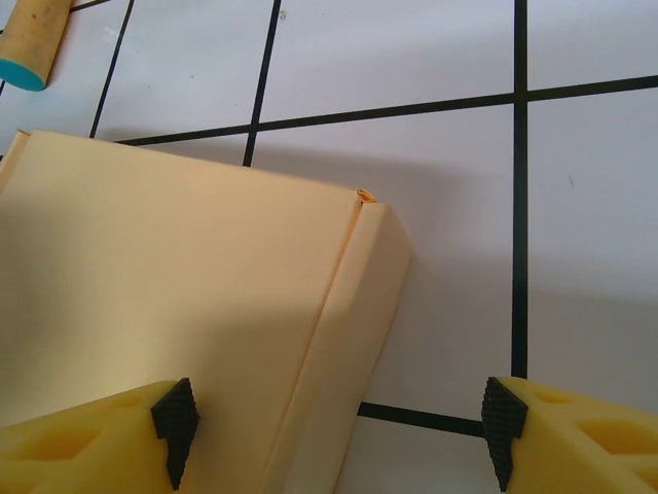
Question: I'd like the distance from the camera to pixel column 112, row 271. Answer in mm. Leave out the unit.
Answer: 118

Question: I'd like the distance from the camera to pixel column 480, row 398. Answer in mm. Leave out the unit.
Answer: 109

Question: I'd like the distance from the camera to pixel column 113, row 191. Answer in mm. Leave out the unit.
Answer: 126

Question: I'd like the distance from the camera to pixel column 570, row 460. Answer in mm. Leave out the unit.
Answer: 61

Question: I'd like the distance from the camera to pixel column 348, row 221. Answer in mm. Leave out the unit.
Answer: 93

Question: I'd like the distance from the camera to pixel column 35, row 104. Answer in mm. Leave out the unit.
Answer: 236

